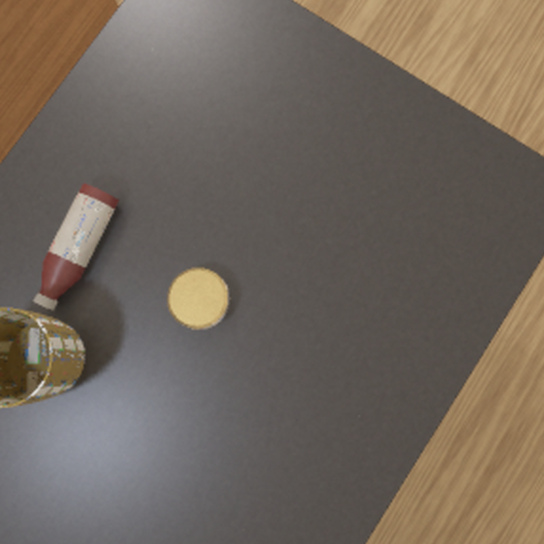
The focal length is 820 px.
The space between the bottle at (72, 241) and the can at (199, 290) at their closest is 123 millimeters.
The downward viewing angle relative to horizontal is 83°.
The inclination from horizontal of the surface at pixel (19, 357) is 1°.
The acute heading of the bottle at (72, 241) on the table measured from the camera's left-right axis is 65°.
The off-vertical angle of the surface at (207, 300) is 90°.
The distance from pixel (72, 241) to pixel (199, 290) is 189 millimeters.
